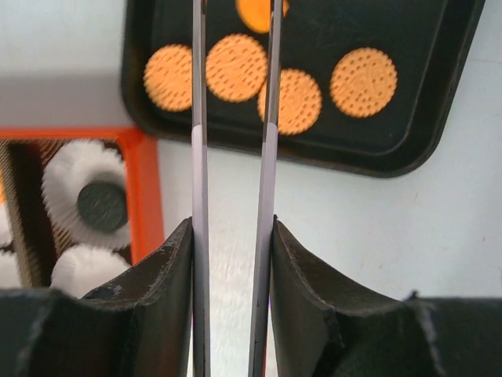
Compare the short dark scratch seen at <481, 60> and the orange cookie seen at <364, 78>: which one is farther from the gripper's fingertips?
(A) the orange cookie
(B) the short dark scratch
(B)
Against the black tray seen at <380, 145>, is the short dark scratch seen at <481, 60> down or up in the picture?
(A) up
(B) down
(A)
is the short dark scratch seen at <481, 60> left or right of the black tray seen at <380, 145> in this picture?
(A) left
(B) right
(B)
